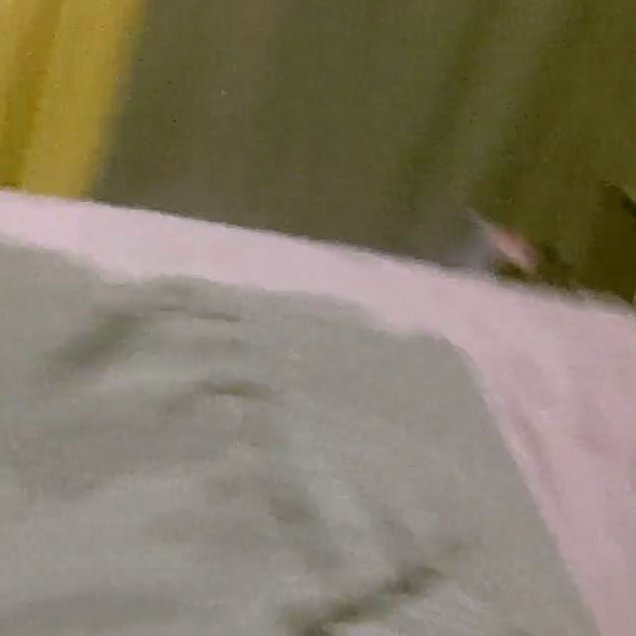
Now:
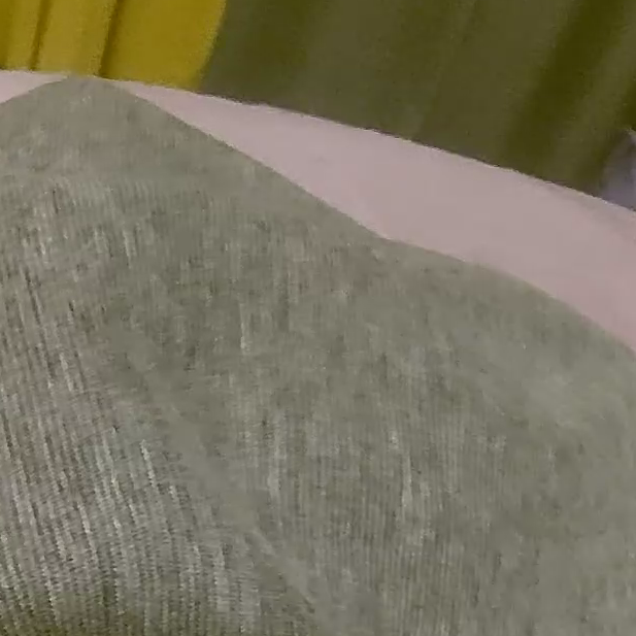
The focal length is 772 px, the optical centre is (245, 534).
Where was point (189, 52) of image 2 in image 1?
[76, 163]
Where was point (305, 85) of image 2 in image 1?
[179, 189]
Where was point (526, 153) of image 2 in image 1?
[386, 242]
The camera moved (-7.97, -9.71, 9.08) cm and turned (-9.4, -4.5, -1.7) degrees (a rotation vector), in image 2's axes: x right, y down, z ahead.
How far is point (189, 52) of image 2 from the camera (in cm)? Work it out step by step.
In image 1: (76, 163)
Lens distortion: too large to triangulate
Depth: about 84.1 cm
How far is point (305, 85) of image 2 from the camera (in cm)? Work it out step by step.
In image 1: (179, 189)
Lens distortion: too large to triangulate
Depth: about 90.1 cm
